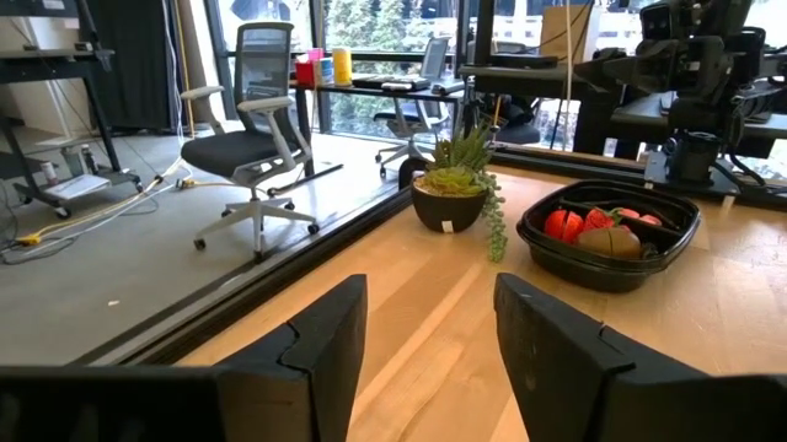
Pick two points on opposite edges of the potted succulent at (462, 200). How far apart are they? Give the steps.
Actual size ≈ 10.5 cm
Opposite edges: (416, 212), (496, 192)
Apparent size = √((496 − 416)² + (212 − 192)²) = 82 px
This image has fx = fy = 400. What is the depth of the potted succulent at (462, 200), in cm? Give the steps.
Depth = focal length × actual size ÷ apparent size = 400 × 10.5 ÷ 82 = 51.2 cm
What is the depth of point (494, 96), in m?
1.15
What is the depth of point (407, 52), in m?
3.44
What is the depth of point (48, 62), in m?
2.26
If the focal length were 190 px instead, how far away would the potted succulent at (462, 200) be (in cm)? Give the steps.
Depth = focal length × actual size ÷ apparent size = 190 × 10.5 ÷ 82 = 24.3 cm
